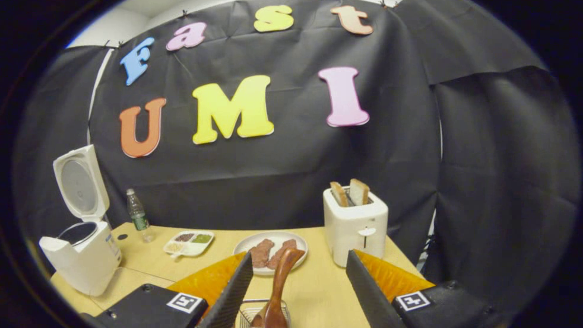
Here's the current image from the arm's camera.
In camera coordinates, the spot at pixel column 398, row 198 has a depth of 72.3 centimetres.
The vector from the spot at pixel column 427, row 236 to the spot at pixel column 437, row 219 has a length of 13.0 centimetres.
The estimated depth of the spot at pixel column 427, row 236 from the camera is 71.6 centimetres.
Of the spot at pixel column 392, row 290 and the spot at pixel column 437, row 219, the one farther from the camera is the spot at pixel column 437, row 219.
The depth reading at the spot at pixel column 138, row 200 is 51.2 centimetres.
